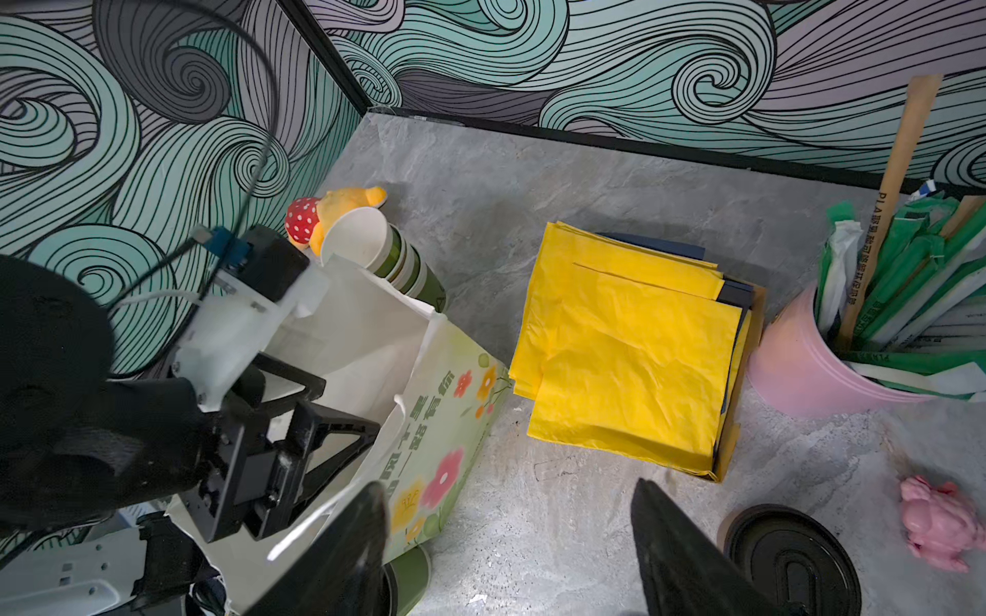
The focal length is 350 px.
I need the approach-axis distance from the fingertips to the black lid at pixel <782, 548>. ~98 mm
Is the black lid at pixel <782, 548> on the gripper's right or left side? right
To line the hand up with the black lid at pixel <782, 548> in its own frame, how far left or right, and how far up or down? 217 mm right, then 196 mm down
